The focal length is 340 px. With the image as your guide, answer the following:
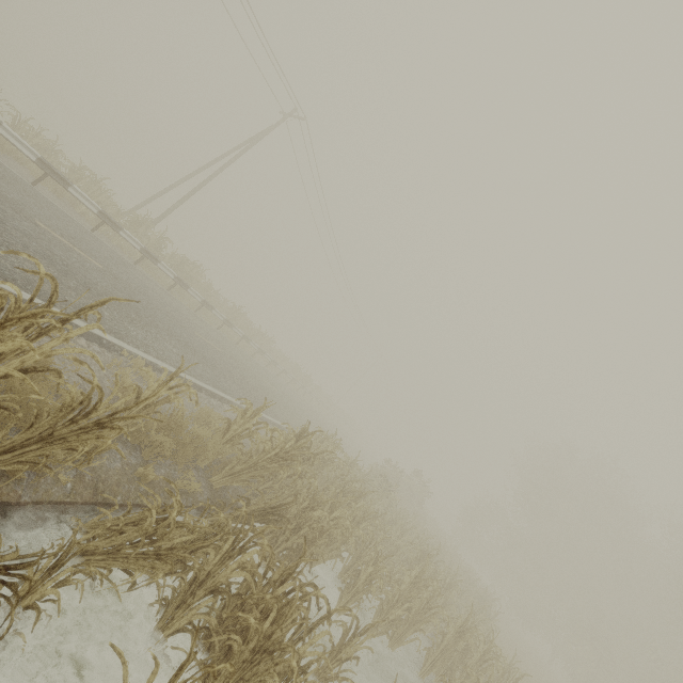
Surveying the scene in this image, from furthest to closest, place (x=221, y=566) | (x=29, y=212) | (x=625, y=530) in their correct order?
(x=625, y=530) → (x=29, y=212) → (x=221, y=566)

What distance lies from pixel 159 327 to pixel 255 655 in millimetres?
8510

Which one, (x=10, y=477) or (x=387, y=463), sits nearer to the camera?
(x=10, y=477)

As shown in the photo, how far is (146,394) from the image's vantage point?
4.70 m

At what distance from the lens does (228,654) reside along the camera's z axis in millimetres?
3535

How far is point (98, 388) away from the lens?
2.85 meters

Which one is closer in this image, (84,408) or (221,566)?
(84,408)

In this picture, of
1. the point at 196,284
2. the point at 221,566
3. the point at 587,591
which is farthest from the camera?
the point at 587,591

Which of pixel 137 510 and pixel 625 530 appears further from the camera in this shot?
pixel 625 530

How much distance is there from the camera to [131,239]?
13141 mm

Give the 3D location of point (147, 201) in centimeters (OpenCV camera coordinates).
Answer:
(-1198, -868, 2112)

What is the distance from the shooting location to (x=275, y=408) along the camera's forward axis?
15.5 m

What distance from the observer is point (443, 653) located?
8.15m

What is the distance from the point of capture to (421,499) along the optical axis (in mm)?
25797

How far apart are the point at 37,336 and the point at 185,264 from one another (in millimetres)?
16219

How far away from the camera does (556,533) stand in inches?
1136

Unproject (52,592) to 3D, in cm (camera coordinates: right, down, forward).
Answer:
(-229, 200, 271)

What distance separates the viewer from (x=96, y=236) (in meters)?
12.0
